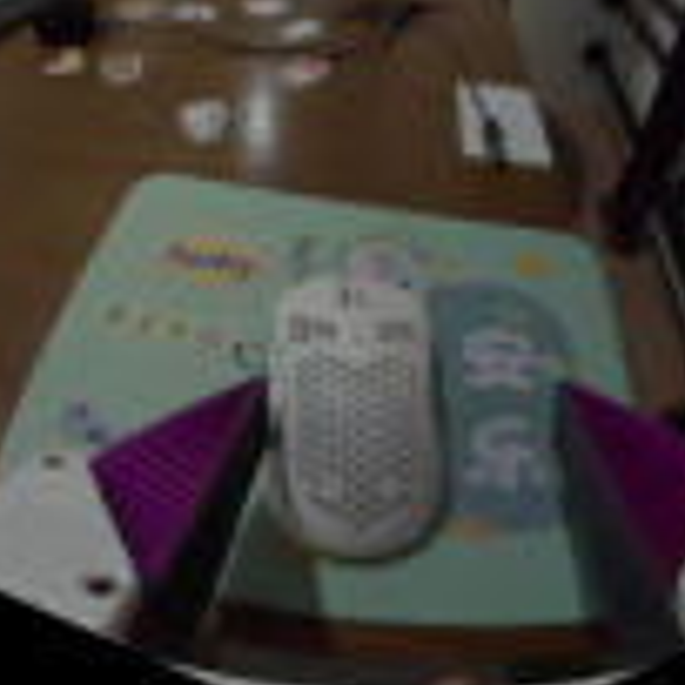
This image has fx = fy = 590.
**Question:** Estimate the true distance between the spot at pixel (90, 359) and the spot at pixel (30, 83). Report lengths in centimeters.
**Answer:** Approx. 35 cm.

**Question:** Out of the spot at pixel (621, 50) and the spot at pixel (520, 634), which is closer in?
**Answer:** The spot at pixel (520, 634).

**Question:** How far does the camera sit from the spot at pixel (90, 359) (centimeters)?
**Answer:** Approx. 33 cm.

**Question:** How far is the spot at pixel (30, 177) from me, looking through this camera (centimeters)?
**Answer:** Approx. 42 cm.

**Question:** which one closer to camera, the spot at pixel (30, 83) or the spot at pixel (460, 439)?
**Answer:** The spot at pixel (460, 439).

